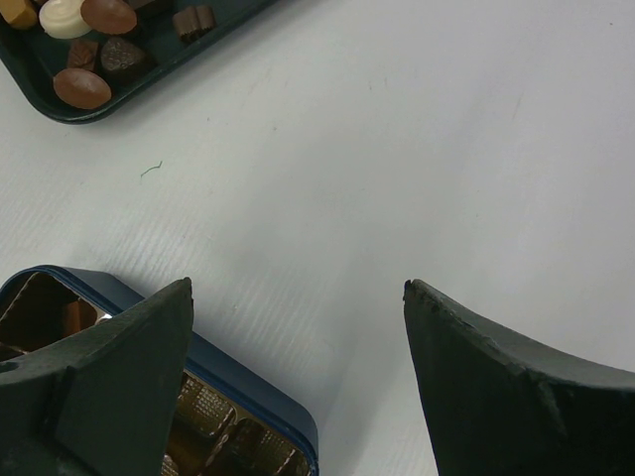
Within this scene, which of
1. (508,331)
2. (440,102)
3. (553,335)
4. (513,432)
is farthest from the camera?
(440,102)

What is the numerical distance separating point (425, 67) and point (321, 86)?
0.070 m

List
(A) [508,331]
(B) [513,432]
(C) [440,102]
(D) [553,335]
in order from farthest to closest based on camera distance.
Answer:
(C) [440,102], (D) [553,335], (A) [508,331], (B) [513,432]

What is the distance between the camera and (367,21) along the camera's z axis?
291mm

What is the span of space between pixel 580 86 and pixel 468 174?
96 millimetres

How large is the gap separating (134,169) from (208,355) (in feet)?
0.433

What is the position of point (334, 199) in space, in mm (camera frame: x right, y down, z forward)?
(11, -24, 272)

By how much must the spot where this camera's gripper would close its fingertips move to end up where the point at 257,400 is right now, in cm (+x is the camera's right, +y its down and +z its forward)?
(-2.2, 6.1, 5.6)

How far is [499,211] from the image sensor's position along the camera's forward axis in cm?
27.2

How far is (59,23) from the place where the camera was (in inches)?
10.87

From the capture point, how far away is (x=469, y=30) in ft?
0.952

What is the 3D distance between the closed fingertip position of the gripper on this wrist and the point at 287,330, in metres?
0.118

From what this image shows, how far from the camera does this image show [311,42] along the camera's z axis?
0.946ft

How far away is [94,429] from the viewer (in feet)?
0.251

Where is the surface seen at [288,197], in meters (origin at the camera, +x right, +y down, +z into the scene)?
(-0.019, -0.025, 0.272)

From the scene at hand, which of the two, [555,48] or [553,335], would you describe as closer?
[553,335]

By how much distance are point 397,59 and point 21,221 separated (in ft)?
0.880

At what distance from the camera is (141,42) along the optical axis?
0.936 feet

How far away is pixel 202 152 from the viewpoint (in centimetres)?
27.6

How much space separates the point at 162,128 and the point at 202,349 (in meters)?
0.146

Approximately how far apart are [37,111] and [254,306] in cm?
19.8

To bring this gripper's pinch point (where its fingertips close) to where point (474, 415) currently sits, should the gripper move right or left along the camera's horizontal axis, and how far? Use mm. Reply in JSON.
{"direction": "right", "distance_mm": 40}

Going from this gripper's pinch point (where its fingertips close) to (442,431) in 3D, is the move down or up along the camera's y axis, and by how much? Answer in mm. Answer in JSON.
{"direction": "down", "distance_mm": 32}

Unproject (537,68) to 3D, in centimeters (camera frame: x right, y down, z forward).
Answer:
(14.5, -11.2, 28.7)

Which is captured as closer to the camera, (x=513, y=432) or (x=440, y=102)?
(x=513, y=432)

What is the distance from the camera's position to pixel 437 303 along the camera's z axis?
0.377 feet

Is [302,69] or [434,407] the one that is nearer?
[434,407]
